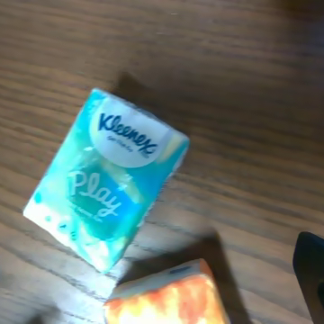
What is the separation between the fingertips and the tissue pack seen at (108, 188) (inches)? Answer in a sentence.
The distance from the fingertips to the tissue pack seen at (108, 188) is 1.8 inches.
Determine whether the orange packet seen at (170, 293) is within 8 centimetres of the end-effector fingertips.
yes
